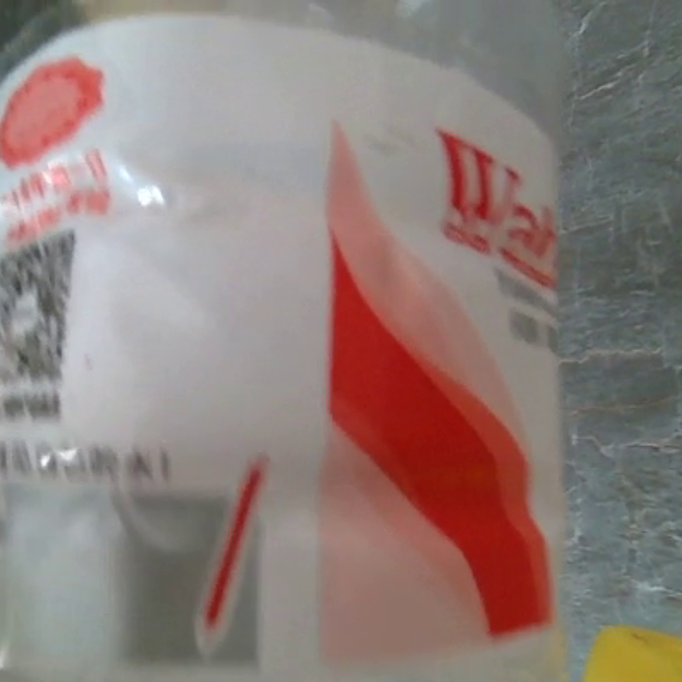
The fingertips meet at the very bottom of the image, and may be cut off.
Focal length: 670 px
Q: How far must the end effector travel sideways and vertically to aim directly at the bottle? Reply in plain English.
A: The move is 0.6 centimetres left and 5.1 centimetres up.
